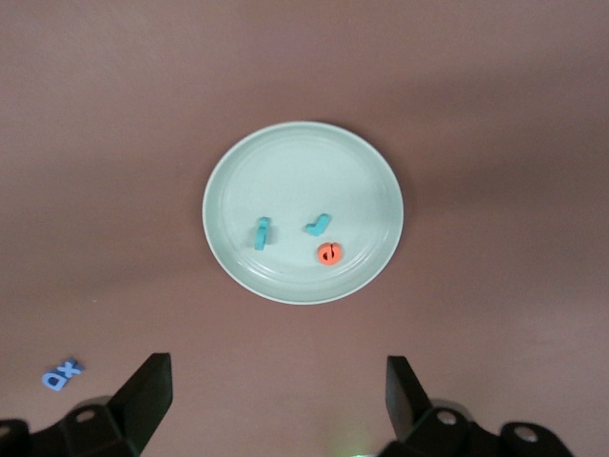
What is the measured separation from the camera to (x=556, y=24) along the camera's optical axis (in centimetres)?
30.8

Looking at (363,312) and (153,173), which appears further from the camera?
(363,312)

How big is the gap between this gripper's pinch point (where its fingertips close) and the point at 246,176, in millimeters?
239

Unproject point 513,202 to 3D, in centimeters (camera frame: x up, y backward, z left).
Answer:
(2.9, -37.9, -21.4)

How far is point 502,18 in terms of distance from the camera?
0.307 metres

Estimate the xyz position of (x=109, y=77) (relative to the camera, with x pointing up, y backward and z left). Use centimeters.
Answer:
(14.0, -33.4, 18.1)

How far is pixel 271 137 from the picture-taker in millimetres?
344

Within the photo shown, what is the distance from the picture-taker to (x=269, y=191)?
377mm

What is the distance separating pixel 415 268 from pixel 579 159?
19.2cm

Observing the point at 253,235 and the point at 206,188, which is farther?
the point at 253,235

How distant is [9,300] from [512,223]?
597 millimetres

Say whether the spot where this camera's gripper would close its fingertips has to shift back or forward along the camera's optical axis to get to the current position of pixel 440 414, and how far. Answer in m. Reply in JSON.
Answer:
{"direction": "back", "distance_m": 0.058}

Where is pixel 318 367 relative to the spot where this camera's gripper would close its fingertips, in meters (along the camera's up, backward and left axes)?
(-0.124, -0.326, -0.026)

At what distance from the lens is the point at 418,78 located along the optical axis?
0.330 meters

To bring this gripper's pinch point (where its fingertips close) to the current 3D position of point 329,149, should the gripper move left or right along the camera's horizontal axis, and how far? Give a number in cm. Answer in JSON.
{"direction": "right", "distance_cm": 3.3}

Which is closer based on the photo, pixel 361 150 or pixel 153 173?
pixel 361 150

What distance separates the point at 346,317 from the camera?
451mm

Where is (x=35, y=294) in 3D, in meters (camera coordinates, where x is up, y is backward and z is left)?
(-0.079, -0.446, 0.332)

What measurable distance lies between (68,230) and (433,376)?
0.485 metres

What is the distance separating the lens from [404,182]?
37.3 cm

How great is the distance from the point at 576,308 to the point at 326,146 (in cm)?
36.1

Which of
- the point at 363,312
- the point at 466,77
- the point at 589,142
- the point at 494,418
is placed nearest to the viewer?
the point at 466,77

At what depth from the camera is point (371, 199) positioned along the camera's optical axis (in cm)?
37.4

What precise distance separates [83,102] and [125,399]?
327 mm

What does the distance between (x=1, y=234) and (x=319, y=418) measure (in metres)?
0.468

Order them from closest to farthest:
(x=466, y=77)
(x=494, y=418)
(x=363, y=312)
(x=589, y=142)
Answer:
1. (x=466, y=77)
2. (x=589, y=142)
3. (x=363, y=312)
4. (x=494, y=418)

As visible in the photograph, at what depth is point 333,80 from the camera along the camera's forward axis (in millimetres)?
332
